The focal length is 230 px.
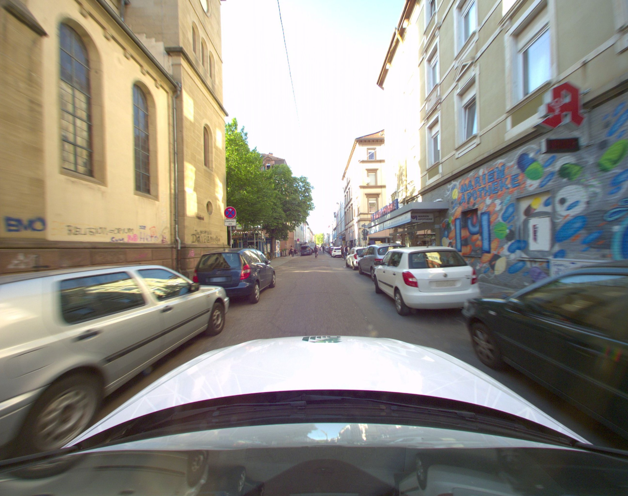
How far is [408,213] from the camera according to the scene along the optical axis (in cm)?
1088

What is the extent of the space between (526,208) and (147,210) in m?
12.9

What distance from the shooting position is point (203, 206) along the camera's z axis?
12.7 meters

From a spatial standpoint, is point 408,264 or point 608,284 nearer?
point 608,284

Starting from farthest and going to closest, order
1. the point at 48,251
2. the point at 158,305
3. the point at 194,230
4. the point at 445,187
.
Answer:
the point at 194,230, the point at 445,187, the point at 48,251, the point at 158,305

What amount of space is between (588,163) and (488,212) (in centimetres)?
302

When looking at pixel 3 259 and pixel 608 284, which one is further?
pixel 3 259

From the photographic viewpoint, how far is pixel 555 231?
5695mm

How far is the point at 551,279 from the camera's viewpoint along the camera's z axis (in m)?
2.20

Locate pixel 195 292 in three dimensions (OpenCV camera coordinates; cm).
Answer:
(-200, 74, 381)

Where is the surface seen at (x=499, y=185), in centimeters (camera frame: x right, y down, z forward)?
(572, -189, 741)

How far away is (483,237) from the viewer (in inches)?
322

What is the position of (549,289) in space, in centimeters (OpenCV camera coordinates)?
(216, 40, 220)

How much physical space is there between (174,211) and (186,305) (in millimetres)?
9149

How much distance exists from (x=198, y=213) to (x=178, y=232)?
5.79 ft

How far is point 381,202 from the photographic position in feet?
107

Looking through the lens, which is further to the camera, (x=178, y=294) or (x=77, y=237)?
(x=77, y=237)

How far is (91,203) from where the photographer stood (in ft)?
22.9

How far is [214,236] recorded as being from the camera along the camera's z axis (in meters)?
13.9

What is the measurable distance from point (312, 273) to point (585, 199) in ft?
34.5

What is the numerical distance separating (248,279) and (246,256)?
678 mm

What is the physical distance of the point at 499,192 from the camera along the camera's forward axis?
7401 mm

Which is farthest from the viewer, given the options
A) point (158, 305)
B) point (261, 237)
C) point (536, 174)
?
point (261, 237)
